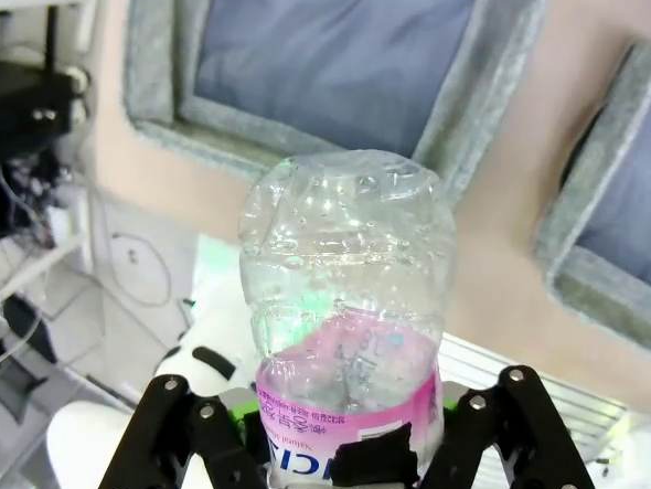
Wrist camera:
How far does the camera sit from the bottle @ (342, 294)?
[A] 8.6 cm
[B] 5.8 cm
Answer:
[A]
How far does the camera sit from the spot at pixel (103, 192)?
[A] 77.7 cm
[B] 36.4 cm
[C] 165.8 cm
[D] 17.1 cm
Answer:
[C]
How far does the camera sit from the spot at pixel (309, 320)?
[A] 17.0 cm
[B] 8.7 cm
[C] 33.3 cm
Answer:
[B]
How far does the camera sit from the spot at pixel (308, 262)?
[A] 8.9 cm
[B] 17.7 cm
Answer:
[A]
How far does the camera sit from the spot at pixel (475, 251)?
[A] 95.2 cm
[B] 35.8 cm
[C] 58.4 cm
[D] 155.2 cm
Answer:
[B]
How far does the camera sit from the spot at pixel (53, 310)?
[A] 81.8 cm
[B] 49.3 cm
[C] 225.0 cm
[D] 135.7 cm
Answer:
[C]
